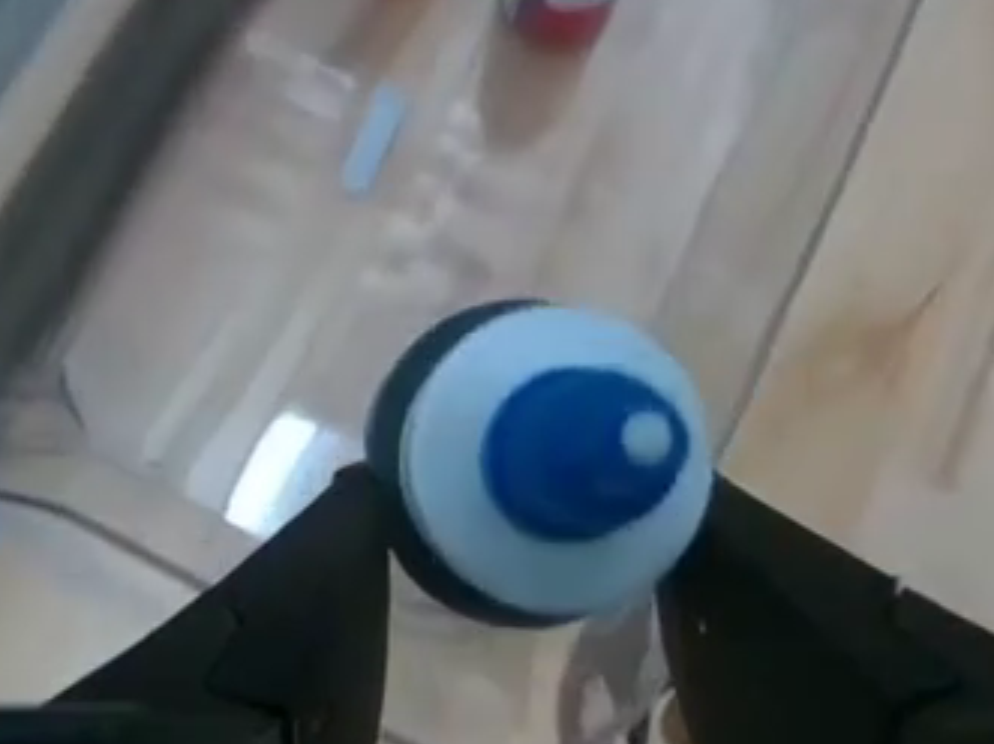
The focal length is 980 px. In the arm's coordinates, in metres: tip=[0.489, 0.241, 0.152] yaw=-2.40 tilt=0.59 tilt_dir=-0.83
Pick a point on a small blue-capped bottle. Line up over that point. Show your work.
Small blue-capped bottle: at (539, 436)
Spot straight below the gripper: (532, 507)
Offset right in the image ≈ -0.002 m
Offset up in the image ≈ 0.003 m
Image right, in the arm's axes = (cos(yaw), sin(yaw)) = (cos(-2.40), sin(-2.40)) = (-0.737, -0.675)
Image up, in the arm's axes = (-sin(yaw), cos(yaw)) = (0.675, -0.737)
Move = offset right × image right + offset up × image up = -0.002 × (-0.737, -0.675) + 0.003 × (0.675, -0.737) = (0.003, -0.001) m
New position = tip + move = (0.489, 0.241) + (0.003, -0.001) = (0.492, 0.240) m
Distance to move = √(0.003² + (-0.001)²) = 0.003 m
Already lined up (within 0.02 m)? 0.003 < 0.02, so yes
